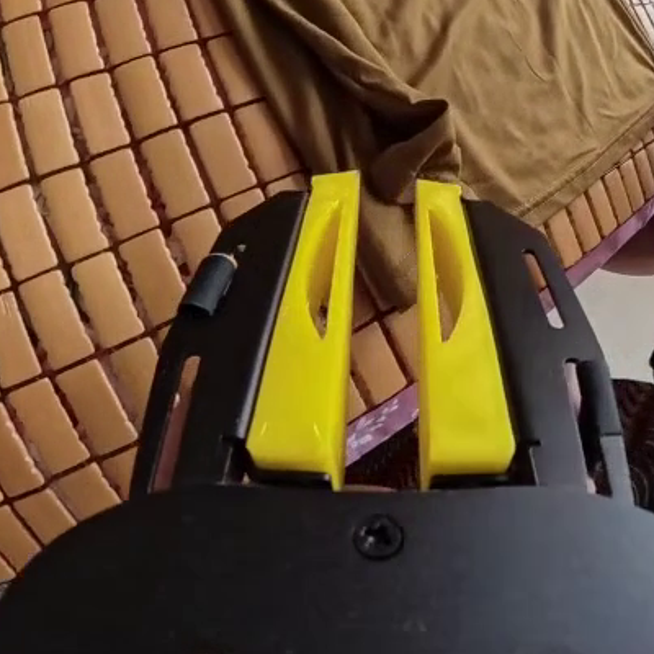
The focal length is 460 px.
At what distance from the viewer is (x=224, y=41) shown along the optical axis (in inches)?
8.82

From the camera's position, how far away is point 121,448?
0.226 meters

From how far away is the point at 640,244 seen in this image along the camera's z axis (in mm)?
506

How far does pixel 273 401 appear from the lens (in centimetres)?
7.8

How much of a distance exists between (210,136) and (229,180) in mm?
26

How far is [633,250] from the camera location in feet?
1.715

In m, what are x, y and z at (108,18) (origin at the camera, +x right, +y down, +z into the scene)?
(-0.130, -0.158, 0.203)

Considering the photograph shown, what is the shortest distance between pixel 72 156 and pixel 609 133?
0.391 meters

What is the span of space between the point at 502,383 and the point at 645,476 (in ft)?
1.411

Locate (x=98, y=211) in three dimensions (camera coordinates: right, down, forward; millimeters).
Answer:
(-117, -51, 216)

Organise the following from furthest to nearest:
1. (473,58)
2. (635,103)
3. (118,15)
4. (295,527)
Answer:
(635,103) → (473,58) → (118,15) → (295,527)

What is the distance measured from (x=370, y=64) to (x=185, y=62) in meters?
0.105

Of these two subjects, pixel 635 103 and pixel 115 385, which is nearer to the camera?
pixel 115 385

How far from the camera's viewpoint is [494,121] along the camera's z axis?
0.278m

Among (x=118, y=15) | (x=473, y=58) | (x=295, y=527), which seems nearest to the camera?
(x=295, y=527)

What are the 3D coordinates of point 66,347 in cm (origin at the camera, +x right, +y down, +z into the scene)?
(-12.8, 1.7, 21.5)

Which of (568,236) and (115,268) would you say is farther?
(568,236)

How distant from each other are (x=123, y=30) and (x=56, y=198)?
3.92 inches

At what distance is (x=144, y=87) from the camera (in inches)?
8.44

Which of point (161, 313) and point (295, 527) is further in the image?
point (161, 313)

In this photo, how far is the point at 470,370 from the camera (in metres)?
0.078

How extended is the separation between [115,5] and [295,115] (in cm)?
12.5

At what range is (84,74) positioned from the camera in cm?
20.4
